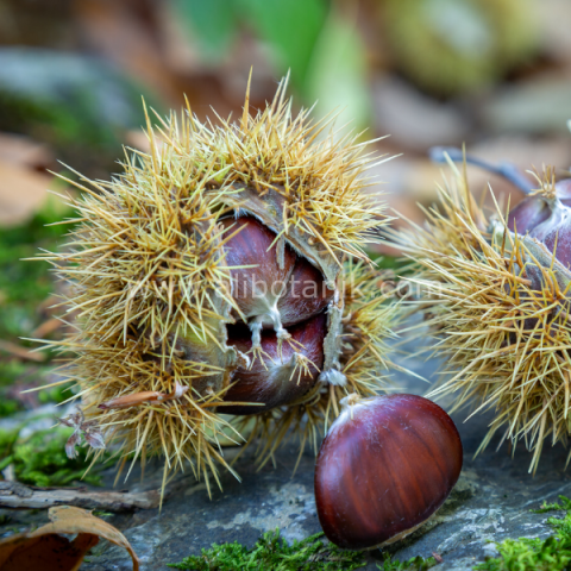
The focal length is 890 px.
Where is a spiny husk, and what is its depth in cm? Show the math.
Pixel: (186, 269)
Opposite edges: (96, 419), (307, 112)
Apparent span = sqrt((307 - 96)**2 + (419 - 112)**2) = 373 px
Real span ~ 7.1 cm
Distance = focal length * real span / apparent span = 890 * 7.1 / 373 = 16.9 cm
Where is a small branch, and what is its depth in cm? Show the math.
Pixel: (483, 164)
Opposite edges: (431, 149), (532, 183)
Apparent span = sqrt((532 - 431)**2 + (183 - 149)**2) = 107 px
Real span ~ 2.6 cm
Distance = focal length * real span / apparent span = 890 * 2.6 / 107 = 21.6 cm
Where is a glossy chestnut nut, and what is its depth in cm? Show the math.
Pixel: (384, 469)
Opposite edges: (331, 540), (433, 403)
Apparent span = sqrt((433 - 331)**2 + (540 - 403)**2) = 171 px
Real span ~ 3.1 cm
Distance = focal length * real span / apparent span = 890 * 3.1 / 171 = 16.1 cm
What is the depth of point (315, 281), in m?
0.176
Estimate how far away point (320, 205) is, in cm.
17.2
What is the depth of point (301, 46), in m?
0.285
